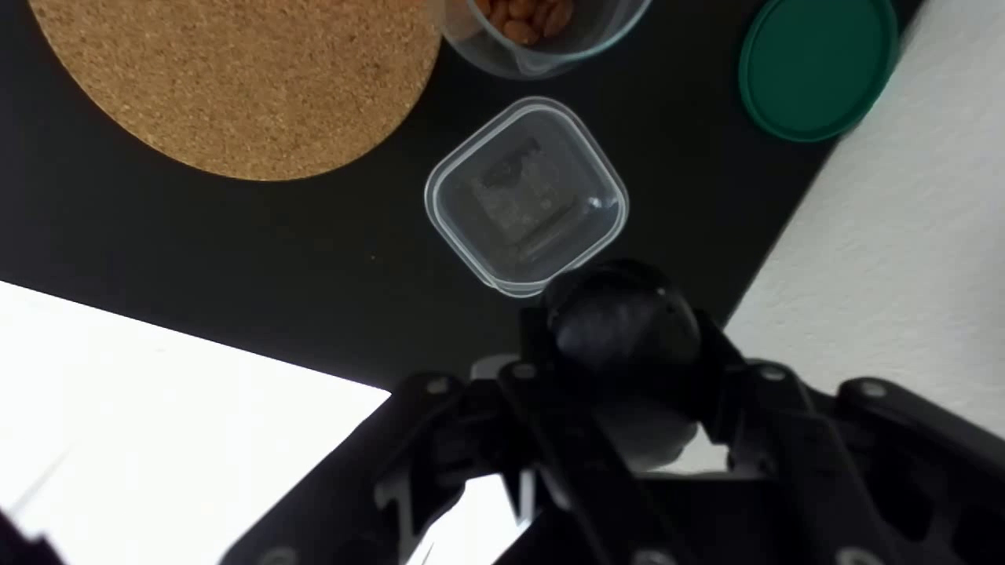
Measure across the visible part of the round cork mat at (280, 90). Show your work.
Physical span ~ 16.0 cm
Endpoints: (83, 90), (423, 90)
Span in pixels = 423 - 83 = 340 px
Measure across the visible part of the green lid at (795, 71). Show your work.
Physical span ~ 9.1 cm
Endpoints: (737, 71), (892, 71)
Span in pixels = 892 - 737 = 155 px
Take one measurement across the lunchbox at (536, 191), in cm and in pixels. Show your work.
Physical span ~ 9.3 cm
Endpoints: (456, 253), (598, 145)
Span in pixels = sqrt((598 - 456)**2 + (253 - 145)**2) = 178 px
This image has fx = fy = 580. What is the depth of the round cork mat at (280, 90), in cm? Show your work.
Distance from the camera = focal length * physical span / span in pixels = 580 * 16.0 / 340 = 27.3 cm
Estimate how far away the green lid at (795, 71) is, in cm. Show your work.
Distance from the camera = focal length * physical span / span in pixels = 580 * 9.1 / 155 = 34.1 cm
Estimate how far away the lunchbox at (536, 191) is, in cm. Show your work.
Distance from the camera = focal length * physical span / span in pixels = 580 * 9.3 / 178 = 30.3 cm
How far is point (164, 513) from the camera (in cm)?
67.0
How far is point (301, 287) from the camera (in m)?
0.336
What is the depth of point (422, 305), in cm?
35.2
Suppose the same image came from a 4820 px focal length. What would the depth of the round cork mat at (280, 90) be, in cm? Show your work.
Distance from the camera = focal length * physical span / span in pixels = 4820 * 16.0 / 340 = 226.8 cm
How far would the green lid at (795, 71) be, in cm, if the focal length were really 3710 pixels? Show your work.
Distance from the camera = focal length * physical span / span in pixels = 3710 * 9.1 / 155 = 217.8 cm
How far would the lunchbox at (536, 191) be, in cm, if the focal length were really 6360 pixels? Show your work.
Distance from the camera = focal length * physical span / span in pixels = 6360 * 9.3 / 178 = 332.3 cm
